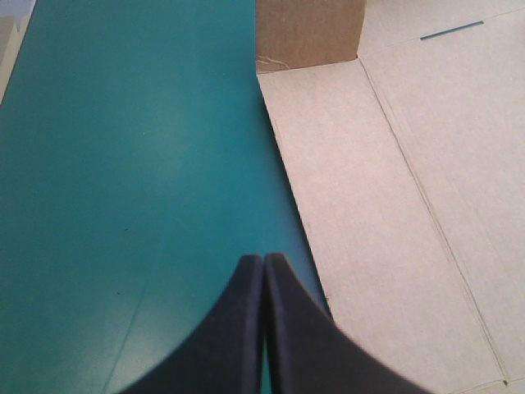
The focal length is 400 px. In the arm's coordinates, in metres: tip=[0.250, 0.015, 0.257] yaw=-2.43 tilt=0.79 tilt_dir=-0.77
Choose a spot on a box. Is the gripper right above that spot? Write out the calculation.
Box: pixel (394, 189)
Where the gripper would land: (285, 324)
Offset right in the image ≈ 0.082 m
Offset up in the image ≈ 0.089 m
Image right, in the arm's axes = (cos(yaw), sin(yaw)) = (cos(-2.43), sin(-2.43)) = (-0.757, -0.653)
Image up, in the arm's axes = (-sin(yaw), cos(yaw)) = (0.653, -0.757)
Move = offset right · image right + offset up · image up = 0.082 · (-0.757, -0.653) + 0.089 · (0.653, -0.757) = (-0.004, -0.121) m
New position = tip + move = (0.250, 0.015) + (-0.004, -0.121) = (0.246, -0.106) m
Distance to move = √((-0.004)² + (-0.121)²) = 0.121 m
Lined up (within 0.02 m)? 0.121 ≥ 0.02, so no
